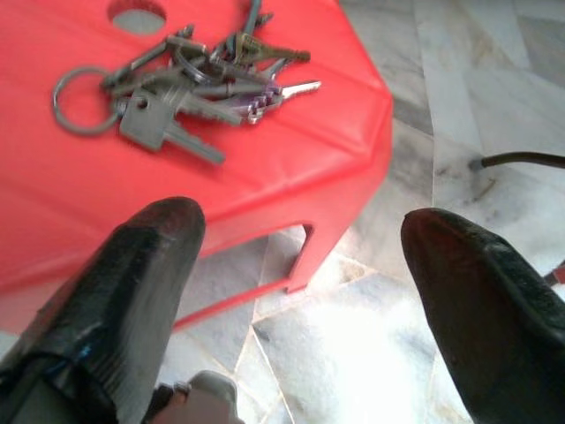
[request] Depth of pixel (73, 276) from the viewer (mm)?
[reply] The camera is 59 mm from pixel (73, 276).
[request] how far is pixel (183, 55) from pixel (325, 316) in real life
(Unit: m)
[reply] Somewhere around 0.518 m.
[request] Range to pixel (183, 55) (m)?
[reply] About 0.183 m.
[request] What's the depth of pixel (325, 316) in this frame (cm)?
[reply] Approximately 61.0 cm.
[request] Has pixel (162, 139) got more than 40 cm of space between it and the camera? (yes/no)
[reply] no
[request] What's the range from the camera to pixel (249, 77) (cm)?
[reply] Close to 18.7 cm.
